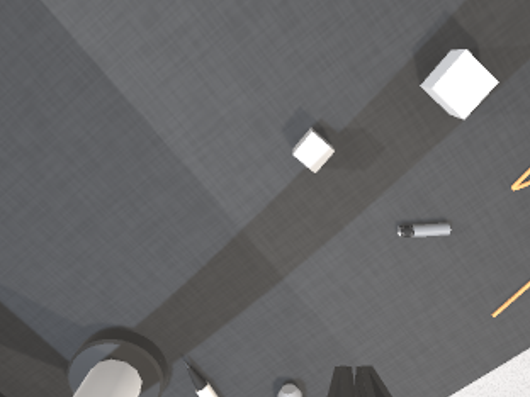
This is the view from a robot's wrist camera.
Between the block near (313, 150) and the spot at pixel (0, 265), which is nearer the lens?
The block near (313, 150)
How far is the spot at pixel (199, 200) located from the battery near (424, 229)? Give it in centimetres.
Approximately 19.6 cm
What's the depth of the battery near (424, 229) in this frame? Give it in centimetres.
Approximately 40.4 cm
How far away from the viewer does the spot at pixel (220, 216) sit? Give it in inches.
Approximately 16.6 in
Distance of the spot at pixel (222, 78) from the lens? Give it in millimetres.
Approximately 392 mm
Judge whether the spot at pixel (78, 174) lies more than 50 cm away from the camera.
No
